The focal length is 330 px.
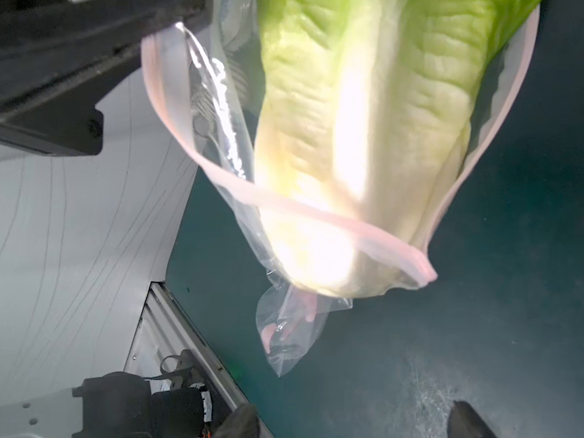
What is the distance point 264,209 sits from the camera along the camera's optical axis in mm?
107

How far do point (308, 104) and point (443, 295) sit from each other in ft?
0.685

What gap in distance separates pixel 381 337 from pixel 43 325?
624 millimetres

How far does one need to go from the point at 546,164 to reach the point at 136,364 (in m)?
0.732

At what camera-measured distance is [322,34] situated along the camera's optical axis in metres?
0.106

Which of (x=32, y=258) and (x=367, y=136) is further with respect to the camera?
(x=32, y=258)

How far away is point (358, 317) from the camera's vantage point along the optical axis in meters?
0.315

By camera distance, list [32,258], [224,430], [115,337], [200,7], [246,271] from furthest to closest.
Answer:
[115,337]
[32,258]
[246,271]
[200,7]
[224,430]

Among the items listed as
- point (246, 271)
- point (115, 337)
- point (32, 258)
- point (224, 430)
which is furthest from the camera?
point (115, 337)

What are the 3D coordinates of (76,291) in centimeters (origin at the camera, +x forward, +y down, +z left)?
(66.2, 12.2, 37.4)

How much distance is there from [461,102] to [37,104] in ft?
0.471

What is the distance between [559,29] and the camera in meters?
0.229

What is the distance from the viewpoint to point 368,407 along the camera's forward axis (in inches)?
11.25

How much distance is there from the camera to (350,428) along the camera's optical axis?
296 millimetres

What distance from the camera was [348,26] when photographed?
4.09 inches

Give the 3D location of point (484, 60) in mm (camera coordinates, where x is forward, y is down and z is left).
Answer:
(100, -47, -61)

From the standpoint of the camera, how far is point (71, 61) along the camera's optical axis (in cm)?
11.8

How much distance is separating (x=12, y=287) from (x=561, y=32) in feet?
2.570

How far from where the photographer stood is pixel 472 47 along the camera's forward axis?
3.84 inches

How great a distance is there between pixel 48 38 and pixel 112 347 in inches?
28.95

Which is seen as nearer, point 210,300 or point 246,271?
point 246,271

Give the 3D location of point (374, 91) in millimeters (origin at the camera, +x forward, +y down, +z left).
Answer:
(102, -37, -26)

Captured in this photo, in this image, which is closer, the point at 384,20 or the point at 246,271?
the point at 384,20
